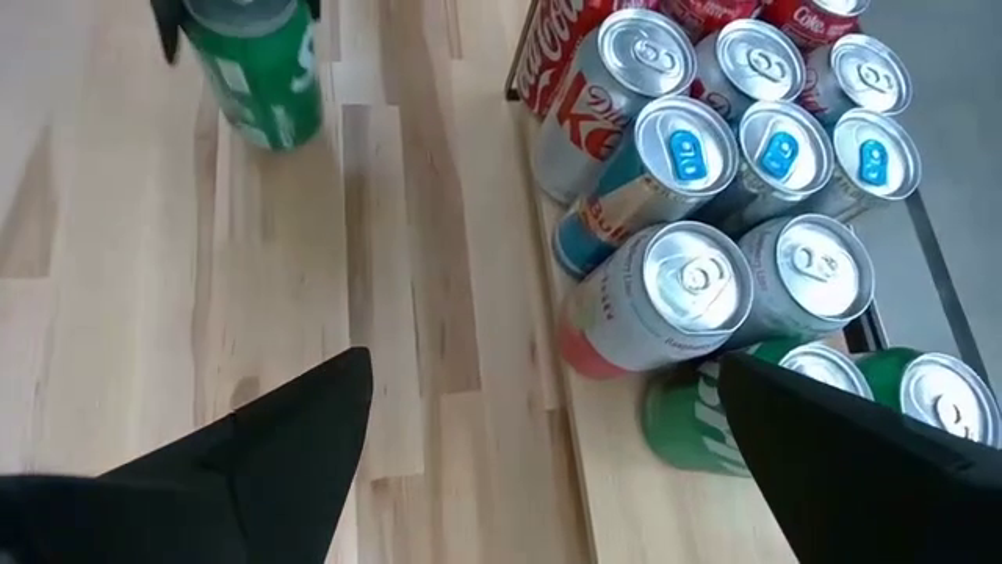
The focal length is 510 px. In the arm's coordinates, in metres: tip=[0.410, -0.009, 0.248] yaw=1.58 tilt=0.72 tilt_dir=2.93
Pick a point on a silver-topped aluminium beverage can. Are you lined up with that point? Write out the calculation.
Silver-topped aluminium beverage can: pixel (674, 165)
Going straight down, the gripper lands at: (456, 431)
Offset right in the image ~ 0.078 m
Offset up in the image ~ 0.106 m
Image right, in the arm's axes = (cos(yaw), sin(yaw)) = (cos(1.58), sin(1.58)) = (-0.009, 1.000)
Image up, in the arm's axes = (-sin(yaw), cos(yaw)) = (-1.000, -0.009)
Move = offset right * image right + offset up * image up = 0.078 * (-0.009, 1.000) + 0.106 * (-1.000, -0.009) = (-0.107, 0.077) m
Goal = tip + move = (0.410, -0.009) + (-0.107, 0.077) = (0.303, 0.068) m
Length of the move = sqrt((-0.107)**2 + 0.077**2) = 0.132 m
Lined up (within 0.02 m)? 0.132 >= 0.02, so no
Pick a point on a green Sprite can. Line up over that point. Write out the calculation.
Green Sprite can: pixel (924, 384)
Going straight down, the gripper lands at: (456, 431)
Offset right in the image ~ 0.203 m
Offset up in the image ~ 0.015 m
Image right, in the arm's axes = (cos(yaw), sin(yaw)) = (cos(1.58), sin(1.58)) = (-0.009, 1.000)
Image up, in the arm's axes = (-sin(yaw), cos(yaw)) = (-1.000, -0.009)
Move = offset right * image right + offset up * image up = 0.203 * (-0.009, 1.000) + 0.015 * (-1.000, -0.009) = (-0.017, 0.203) m
Goal = tip + move = (0.410, -0.009) + (-0.017, 0.203) = (0.393, 0.194) m
Length of the move = sqrt((-0.017)**2 + 0.203**2) = 0.204 m
Lined up to begin with (within 0.02 m)? 0.204 >= 0.02, so no
